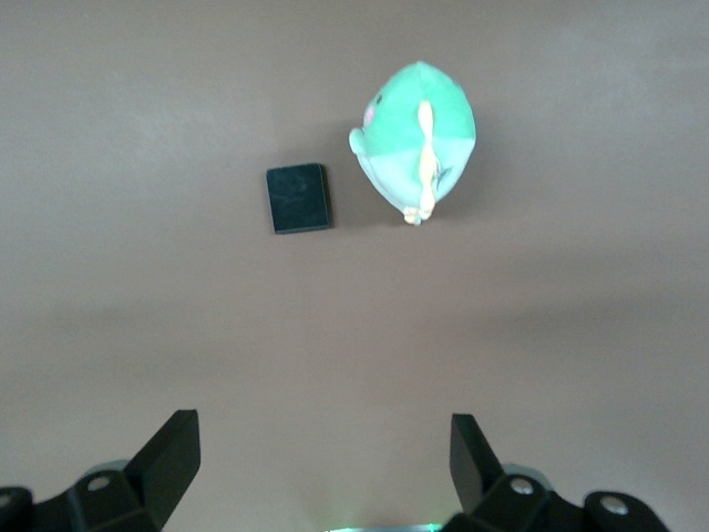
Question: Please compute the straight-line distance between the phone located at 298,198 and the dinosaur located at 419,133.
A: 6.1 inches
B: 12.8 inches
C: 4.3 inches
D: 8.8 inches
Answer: D

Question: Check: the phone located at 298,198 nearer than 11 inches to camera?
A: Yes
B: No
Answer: B

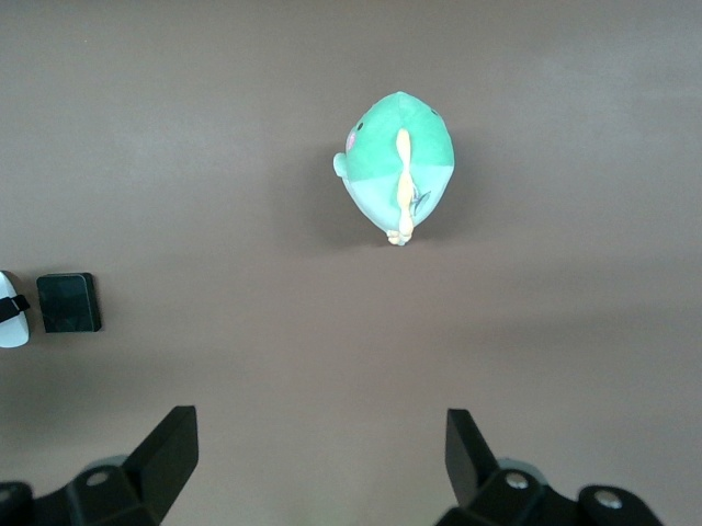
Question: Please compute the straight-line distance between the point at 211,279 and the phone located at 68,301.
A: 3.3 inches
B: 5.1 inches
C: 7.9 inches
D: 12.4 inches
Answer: C

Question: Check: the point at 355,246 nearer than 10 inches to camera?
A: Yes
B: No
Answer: B

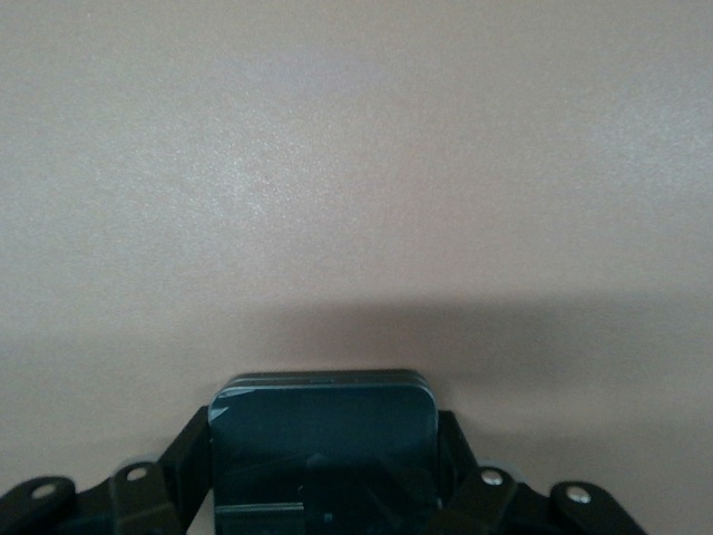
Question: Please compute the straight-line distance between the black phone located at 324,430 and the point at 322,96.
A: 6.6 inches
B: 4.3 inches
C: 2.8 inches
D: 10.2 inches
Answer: B

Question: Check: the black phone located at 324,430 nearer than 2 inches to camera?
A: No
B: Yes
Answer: A

